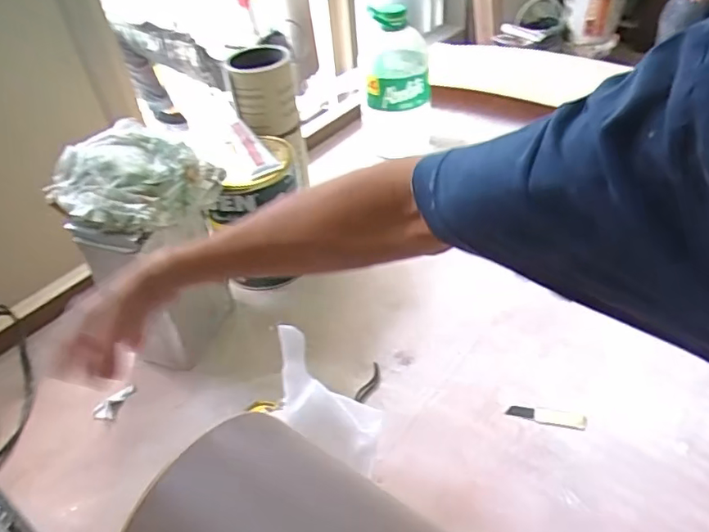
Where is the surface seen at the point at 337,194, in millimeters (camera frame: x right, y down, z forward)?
(-12, -52, 391)

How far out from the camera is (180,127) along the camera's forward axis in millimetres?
2012

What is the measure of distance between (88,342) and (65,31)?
2.998ft

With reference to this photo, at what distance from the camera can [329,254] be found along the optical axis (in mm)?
416

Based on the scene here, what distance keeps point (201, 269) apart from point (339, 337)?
0.411 m

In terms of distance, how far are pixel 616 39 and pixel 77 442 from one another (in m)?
1.993

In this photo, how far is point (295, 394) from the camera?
61.1 centimetres

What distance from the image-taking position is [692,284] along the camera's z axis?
24.6cm

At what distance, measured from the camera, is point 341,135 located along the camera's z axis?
118.5 centimetres

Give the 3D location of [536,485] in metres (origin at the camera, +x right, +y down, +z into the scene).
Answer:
(0.218, 0.263, 0.639)

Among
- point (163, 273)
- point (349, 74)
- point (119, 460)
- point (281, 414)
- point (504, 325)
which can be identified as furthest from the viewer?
point (349, 74)

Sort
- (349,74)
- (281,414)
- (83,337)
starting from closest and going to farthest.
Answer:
(83,337), (281,414), (349,74)

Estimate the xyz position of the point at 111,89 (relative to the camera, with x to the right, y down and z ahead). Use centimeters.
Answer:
(-56.5, -41.1, 124.3)

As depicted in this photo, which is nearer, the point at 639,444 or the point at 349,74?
the point at 639,444

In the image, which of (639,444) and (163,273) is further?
(639,444)

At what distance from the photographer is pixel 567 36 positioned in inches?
72.66

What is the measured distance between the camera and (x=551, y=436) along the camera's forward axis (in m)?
0.687

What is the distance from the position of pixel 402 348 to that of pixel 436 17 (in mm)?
1859

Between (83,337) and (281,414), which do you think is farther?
(281,414)

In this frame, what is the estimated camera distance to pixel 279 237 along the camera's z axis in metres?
0.416

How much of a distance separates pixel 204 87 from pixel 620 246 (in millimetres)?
1858

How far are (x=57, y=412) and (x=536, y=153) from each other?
76.0 cm

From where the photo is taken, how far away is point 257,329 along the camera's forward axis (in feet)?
2.854
